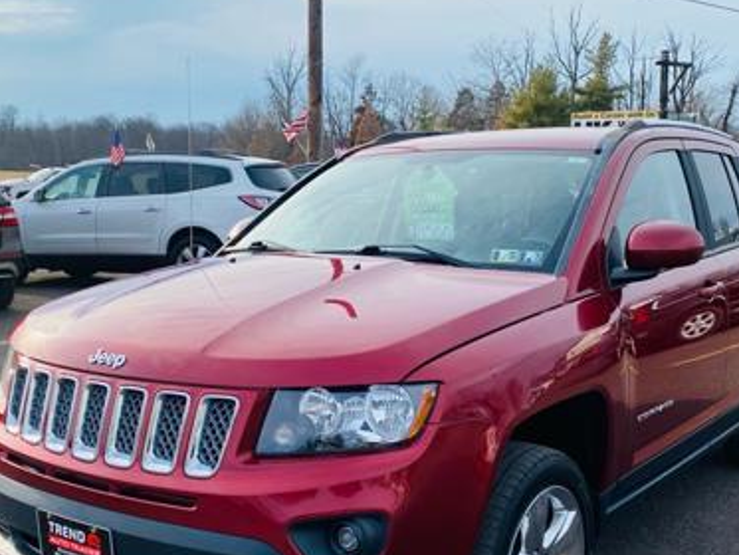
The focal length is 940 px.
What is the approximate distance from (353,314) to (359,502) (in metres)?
0.64

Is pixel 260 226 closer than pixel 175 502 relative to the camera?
No

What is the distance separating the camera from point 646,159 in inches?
156

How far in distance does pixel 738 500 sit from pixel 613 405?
6.30ft

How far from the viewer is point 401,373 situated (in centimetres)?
251

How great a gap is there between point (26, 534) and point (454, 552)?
52.1 inches

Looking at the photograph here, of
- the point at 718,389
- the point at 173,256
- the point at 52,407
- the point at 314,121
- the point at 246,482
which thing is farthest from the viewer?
the point at 314,121

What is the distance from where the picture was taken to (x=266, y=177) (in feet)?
41.4

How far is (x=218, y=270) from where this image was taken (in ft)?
11.9

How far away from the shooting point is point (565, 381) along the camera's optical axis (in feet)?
9.81

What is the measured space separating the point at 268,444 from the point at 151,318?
0.70 meters

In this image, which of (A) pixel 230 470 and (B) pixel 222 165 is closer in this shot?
(A) pixel 230 470

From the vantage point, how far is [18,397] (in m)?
3.06

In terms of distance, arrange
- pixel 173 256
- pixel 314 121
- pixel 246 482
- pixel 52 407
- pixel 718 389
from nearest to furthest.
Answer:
pixel 246 482 < pixel 52 407 < pixel 718 389 < pixel 173 256 < pixel 314 121

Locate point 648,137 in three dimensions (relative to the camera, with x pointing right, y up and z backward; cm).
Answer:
(118, 59, -403)

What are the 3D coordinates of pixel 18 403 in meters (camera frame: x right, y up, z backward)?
(-1.13, -0.41, -3.04)

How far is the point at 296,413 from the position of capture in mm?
2481

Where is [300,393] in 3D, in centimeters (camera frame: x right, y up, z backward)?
(-18, -31, -248)

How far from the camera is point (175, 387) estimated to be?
8.44 ft

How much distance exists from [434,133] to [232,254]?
3.94 feet

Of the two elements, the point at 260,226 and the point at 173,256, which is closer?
the point at 260,226

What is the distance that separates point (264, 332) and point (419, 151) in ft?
5.94

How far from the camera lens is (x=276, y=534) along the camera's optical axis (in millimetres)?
2377
